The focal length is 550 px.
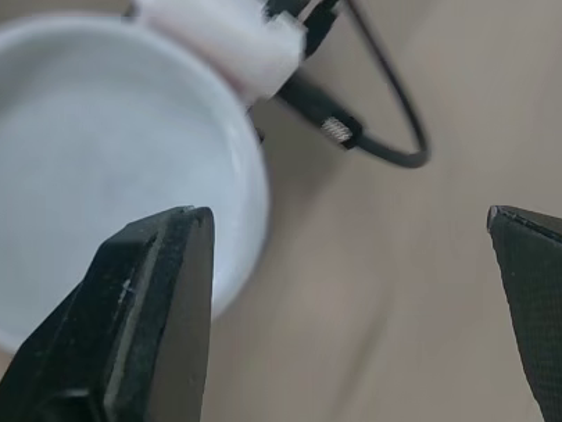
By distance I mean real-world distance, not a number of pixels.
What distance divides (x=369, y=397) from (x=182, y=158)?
0.646ft

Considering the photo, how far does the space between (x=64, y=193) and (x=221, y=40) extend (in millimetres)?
54

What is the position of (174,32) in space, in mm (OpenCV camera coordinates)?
(-27, -45, 135)

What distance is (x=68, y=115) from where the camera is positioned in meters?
0.116

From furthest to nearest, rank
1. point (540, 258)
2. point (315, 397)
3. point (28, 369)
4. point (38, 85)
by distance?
1. point (315, 397)
2. point (38, 85)
3. point (540, 258)
4. point (28, 369)

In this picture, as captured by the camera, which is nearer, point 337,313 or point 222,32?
point 222,32

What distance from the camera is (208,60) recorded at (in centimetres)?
13.9

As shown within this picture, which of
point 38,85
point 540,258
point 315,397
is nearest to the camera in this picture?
point 540,258

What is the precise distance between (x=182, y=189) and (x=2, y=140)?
39 millimetres

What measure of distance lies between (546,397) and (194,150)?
0.086m

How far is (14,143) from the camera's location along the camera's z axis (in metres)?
0.111

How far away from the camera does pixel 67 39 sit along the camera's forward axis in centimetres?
10.6

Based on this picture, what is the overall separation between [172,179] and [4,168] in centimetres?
3.5

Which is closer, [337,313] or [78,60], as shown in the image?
[78,60]

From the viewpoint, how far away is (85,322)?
0.064m

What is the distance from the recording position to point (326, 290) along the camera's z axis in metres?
0.276

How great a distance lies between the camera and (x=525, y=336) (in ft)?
0.293

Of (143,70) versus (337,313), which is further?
(337,313)

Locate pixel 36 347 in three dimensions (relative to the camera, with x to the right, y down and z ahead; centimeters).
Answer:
(-2.7, 1.5, 6.2)

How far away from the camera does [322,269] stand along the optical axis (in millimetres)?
277

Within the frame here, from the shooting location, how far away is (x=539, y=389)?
85 millimetres

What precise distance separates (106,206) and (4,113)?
28 millimetres

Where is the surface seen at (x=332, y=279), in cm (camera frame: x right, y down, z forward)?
(2.6, 3.4, 27.8)
